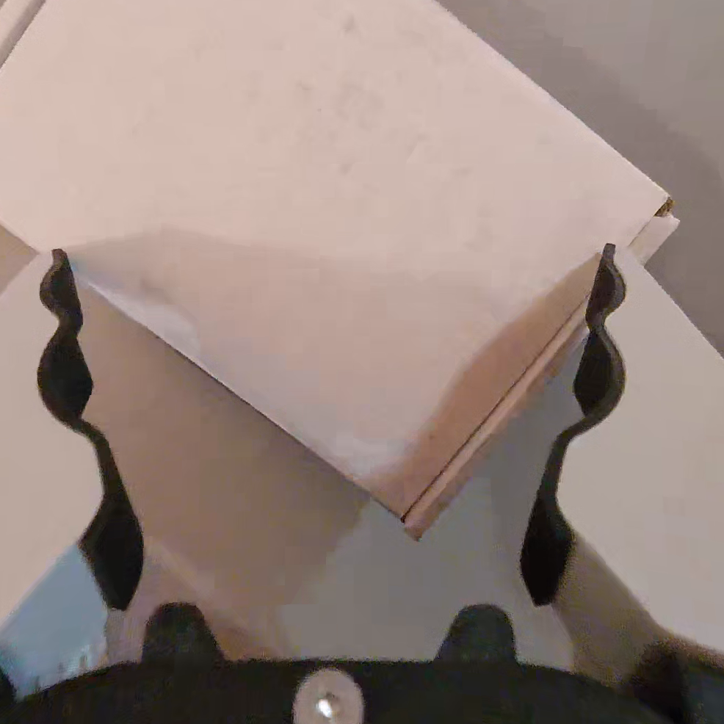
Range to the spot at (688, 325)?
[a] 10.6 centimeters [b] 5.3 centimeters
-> a
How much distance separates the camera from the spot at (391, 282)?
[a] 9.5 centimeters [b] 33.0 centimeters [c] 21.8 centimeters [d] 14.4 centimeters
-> d
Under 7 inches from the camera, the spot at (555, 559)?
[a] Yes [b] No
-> a
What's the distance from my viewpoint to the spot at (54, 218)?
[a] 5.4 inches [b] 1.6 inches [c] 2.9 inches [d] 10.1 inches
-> a
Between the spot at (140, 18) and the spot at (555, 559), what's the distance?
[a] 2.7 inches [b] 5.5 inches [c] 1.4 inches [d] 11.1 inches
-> b
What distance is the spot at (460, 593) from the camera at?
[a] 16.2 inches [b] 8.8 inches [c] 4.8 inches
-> b
